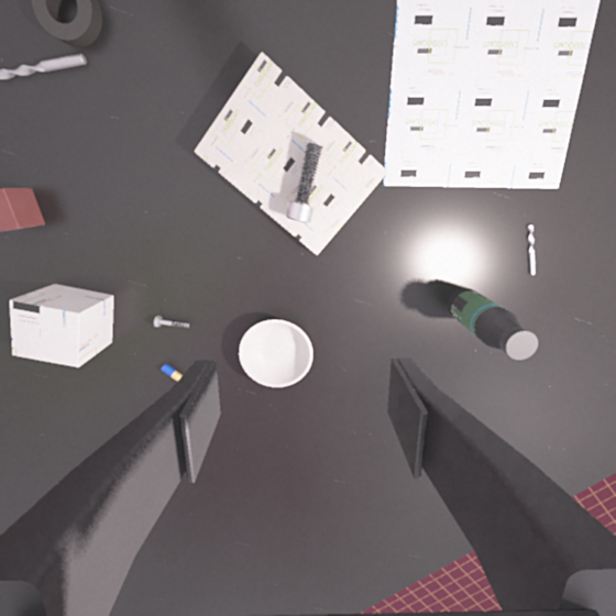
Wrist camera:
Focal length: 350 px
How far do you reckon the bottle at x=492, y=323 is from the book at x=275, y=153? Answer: 296 mm
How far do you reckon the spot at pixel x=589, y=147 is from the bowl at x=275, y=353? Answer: 456 mm
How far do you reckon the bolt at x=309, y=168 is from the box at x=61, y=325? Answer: 331 mm
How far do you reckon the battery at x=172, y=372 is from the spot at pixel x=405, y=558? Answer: 512 mm
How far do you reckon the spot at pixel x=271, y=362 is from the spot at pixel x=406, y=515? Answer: 354 mm
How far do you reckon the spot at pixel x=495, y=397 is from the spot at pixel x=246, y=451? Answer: 381 mm
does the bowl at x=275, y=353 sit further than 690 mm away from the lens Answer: nope
